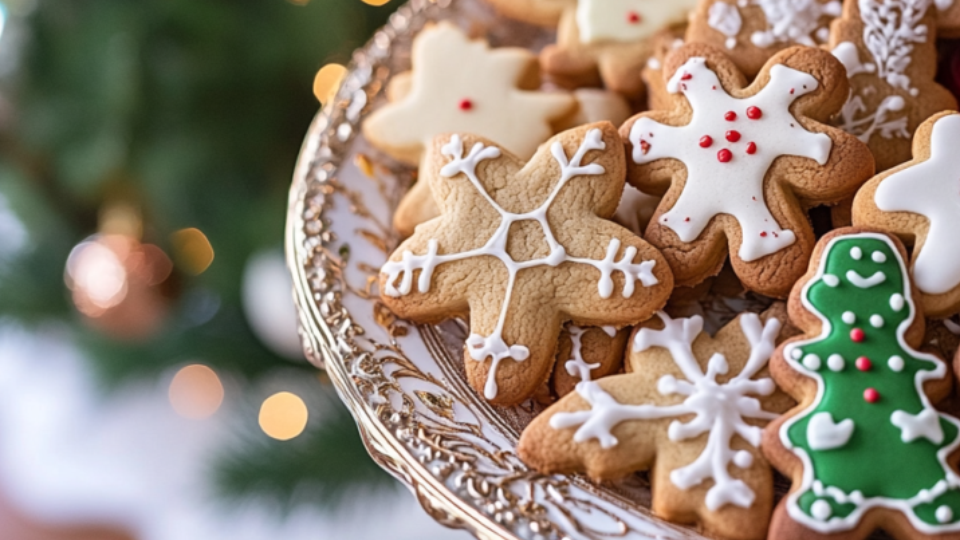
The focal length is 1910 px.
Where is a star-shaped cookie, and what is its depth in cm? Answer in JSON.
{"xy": [524, 252], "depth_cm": 57.0}
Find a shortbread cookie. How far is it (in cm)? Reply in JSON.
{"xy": [866, 417], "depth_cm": 52.5}
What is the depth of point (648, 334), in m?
0.56
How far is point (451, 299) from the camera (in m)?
0.57
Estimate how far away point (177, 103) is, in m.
0.93
